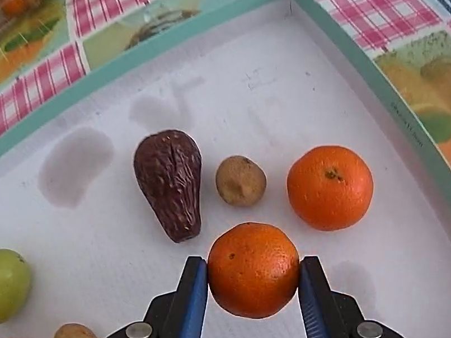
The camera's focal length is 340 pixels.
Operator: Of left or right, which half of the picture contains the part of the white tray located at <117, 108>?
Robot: left
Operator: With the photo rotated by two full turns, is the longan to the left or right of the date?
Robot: right
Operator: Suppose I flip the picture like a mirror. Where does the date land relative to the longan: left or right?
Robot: right
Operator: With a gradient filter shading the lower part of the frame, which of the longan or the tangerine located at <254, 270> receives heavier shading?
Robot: the tangerine
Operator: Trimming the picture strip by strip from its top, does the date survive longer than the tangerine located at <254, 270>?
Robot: no
